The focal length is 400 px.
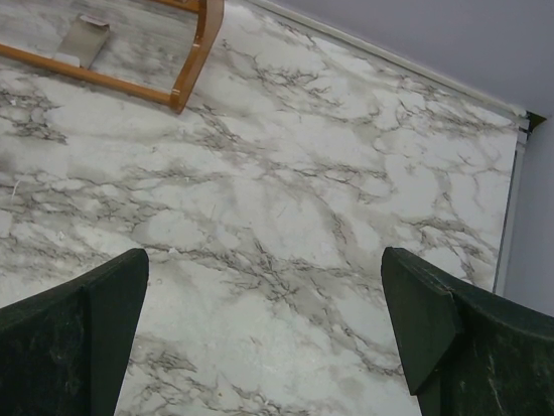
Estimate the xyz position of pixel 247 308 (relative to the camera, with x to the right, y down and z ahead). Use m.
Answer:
(-0.033, 0.111, 0.437)

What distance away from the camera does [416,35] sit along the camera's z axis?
1.923ft

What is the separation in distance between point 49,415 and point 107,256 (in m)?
0.380

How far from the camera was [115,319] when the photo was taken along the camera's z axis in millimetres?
118

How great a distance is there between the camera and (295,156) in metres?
0.520

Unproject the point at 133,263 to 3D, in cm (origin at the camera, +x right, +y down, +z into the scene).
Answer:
(-4.8, 1.8, 13.3)

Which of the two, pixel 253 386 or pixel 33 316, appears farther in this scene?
pixel 253 386

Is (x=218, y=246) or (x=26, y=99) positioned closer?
(x=218, y=246)

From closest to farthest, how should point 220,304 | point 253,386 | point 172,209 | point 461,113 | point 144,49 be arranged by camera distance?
1. point 253,386
2. point 220,304
3. point 172,209
4. point 144,49
5. point 461,113

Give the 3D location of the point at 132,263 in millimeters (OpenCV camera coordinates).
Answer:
(-48, 18, 133)

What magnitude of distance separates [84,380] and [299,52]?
0.570 m

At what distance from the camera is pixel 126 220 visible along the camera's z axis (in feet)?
1.497

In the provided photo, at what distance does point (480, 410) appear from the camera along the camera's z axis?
0.259 feet

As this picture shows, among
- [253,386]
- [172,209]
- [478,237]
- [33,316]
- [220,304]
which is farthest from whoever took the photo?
[478,237]

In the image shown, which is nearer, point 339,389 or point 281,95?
point 339,389

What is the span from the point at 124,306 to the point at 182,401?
1.040 feet

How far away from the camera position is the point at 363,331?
17.50 inches

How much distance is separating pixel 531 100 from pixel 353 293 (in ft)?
1.420

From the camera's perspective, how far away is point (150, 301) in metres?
0.426

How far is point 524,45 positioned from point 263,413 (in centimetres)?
57.8

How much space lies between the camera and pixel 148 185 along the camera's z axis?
0.476 meters

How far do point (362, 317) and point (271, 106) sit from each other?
0.301m

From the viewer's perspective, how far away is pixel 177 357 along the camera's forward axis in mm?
409
